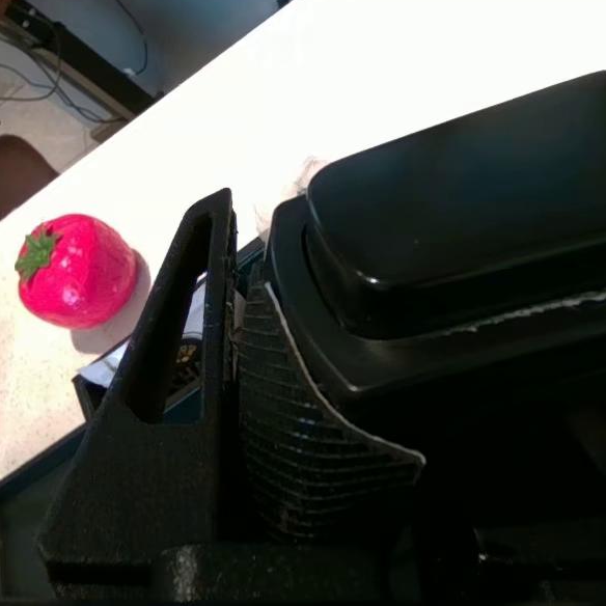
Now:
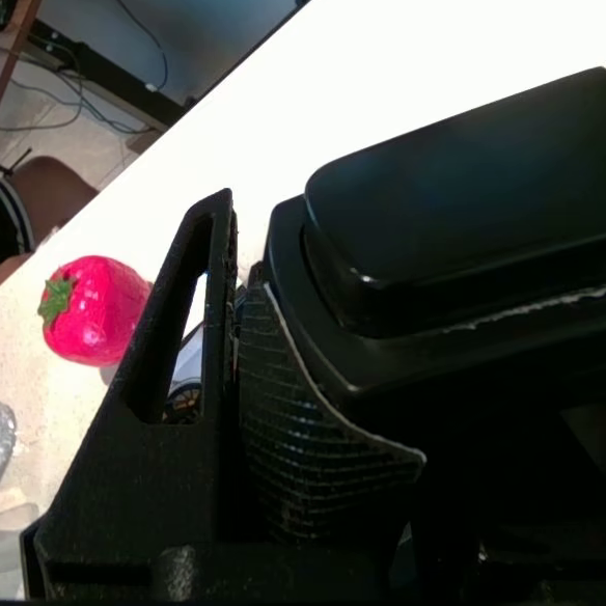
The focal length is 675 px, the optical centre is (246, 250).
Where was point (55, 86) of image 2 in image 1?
[25, 66]
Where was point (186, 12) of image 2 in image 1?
[165, 7]
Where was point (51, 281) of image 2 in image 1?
[32, 236]
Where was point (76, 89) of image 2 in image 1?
[46, 71]
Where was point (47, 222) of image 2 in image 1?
[6, 202]
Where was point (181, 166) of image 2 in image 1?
[172, 135]
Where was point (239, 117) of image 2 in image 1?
[238, 89]
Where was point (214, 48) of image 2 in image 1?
[189, 45]
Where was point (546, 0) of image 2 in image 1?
out of view
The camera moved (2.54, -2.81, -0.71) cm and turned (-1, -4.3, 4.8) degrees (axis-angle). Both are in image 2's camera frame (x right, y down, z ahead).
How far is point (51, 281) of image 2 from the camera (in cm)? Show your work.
Match in image 1: (32, 236)
Lens distortion: small
With the camera's turn undone = (32, 236) rotated by (1, 4.3, -4.8) degrees = (86, 240)
Parallax in y = 240 − 281 = -41 px
Pixels from centre = 240 − 250 = -10 px
Depth = (focal length × move down − pixels from centre × move ahead) ÷ parallax = (675 × (-2.81) − (-10) × (-0.71)) ÷ (-41) = (-1896.75 − 7.1) ÷ (-41) = -1903.85 ÷ (-41) = 46.4 cm
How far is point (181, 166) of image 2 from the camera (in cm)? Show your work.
Match in image 1: (172, 135)
Lens distortion: small
With the camera's turn undone = (172, 135) rotated by (1, 4.3, -4.8) degrees = (213, 128)
Parallax in y = 128 − 166 = -38 px
Pixels from centre = 128 − 250 = -122 px
Depth = (focal length × move down − pixels from centre × move ahead) ÷ parallax = (675 × (-2.81) − (-122) × (-0.71)) ÷ (-38) = (-1896.75 − 86.62) ÷ (-38) = -1983.37 ÷ (-38) = 52.2 cm
